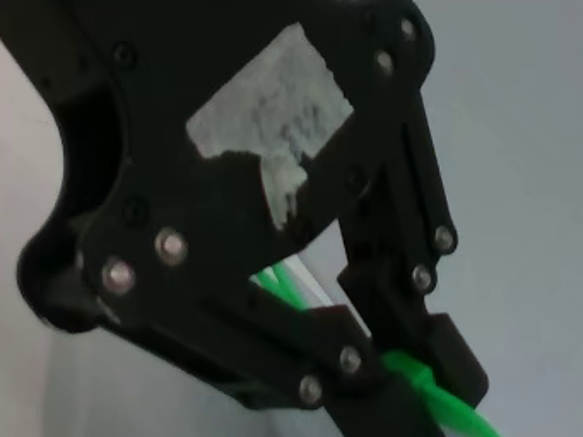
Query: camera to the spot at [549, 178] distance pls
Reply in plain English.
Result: Close to 482 mm.
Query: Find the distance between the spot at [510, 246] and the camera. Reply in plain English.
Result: I'd estimate 496 mm.
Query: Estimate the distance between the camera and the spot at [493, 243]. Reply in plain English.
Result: Its depth is about 503 mm.
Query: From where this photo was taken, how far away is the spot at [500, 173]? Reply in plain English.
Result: Maybe 501 mm.
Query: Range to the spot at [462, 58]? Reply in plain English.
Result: It's roughly 518 mm from the lens.
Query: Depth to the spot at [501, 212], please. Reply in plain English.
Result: Roughly 500 mm.
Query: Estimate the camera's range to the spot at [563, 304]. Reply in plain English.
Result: Its depth is about 475 mm.
